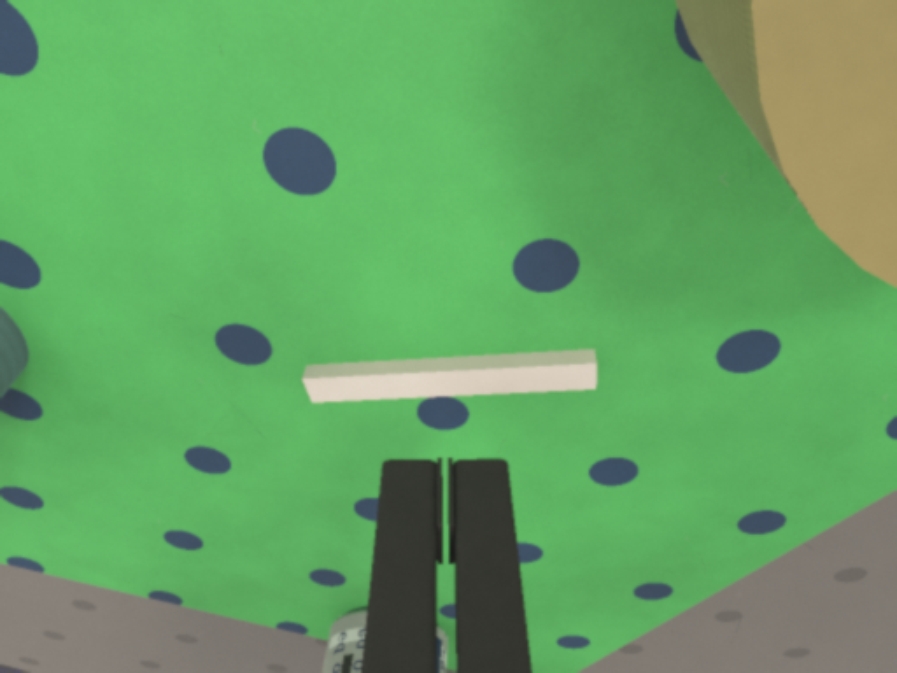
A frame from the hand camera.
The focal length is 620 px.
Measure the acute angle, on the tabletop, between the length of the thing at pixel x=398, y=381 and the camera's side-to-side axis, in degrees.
~8 degrees
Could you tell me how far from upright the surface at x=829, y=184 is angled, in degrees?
~90 degrees
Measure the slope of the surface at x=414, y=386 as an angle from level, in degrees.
~0 degrees
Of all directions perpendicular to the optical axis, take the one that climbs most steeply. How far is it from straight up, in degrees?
~47 degrees
